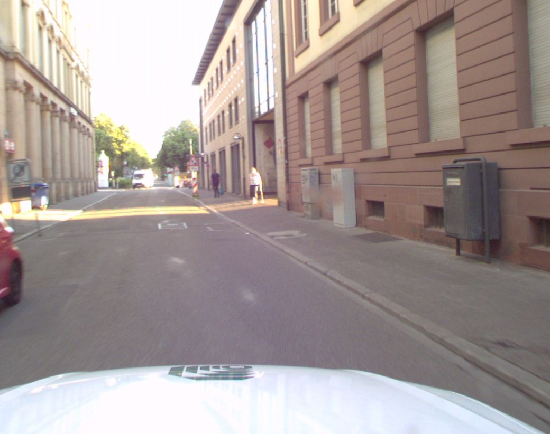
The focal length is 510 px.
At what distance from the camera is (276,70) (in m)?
20.6

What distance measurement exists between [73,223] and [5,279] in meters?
12.7

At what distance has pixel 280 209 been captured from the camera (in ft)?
64.5

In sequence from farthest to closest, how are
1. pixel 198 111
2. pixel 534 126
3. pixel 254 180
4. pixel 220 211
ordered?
pixel 198 111 → pixel 254 180 → pixel 220 211 → pixel 534 126

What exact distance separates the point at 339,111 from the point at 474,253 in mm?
6515

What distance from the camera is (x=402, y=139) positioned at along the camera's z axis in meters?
10.6

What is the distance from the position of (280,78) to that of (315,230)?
29.7 ft

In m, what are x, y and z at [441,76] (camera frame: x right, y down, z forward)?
(2.97, -2.56, 9.71)

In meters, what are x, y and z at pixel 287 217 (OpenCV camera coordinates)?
(0.27, -0.02, 16.57)

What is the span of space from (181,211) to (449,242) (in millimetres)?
14765

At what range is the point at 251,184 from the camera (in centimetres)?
2446

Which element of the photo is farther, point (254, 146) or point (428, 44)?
point (254, 146)

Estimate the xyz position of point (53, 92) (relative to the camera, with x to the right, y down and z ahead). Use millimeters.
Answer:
(-14020, -7719, 30017)

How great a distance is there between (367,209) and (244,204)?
38.9 ft

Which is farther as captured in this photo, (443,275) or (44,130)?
(44,130)

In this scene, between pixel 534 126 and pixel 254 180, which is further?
pixel 254 180

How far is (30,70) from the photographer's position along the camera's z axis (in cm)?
2406

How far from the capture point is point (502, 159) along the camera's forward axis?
8006 mm

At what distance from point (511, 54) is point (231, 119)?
84.5 ft

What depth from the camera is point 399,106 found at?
10.8 metres

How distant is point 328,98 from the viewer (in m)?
15.4

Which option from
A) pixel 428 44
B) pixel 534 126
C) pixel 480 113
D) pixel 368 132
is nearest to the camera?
pixel 534 126

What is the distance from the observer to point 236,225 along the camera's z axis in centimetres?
1614
